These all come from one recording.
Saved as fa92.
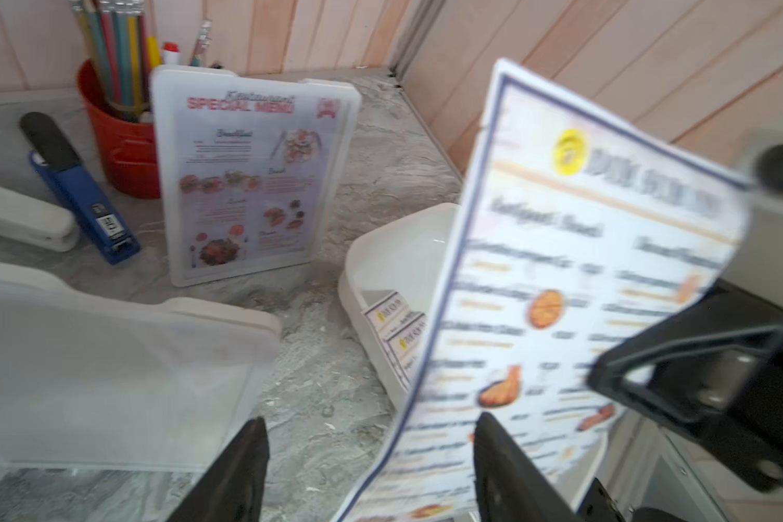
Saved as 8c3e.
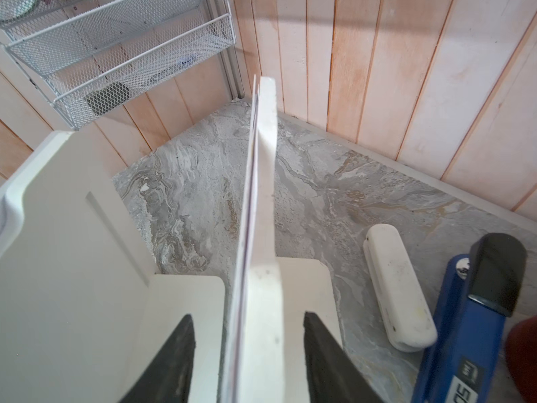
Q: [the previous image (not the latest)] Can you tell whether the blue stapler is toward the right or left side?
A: left
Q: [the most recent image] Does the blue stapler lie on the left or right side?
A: right
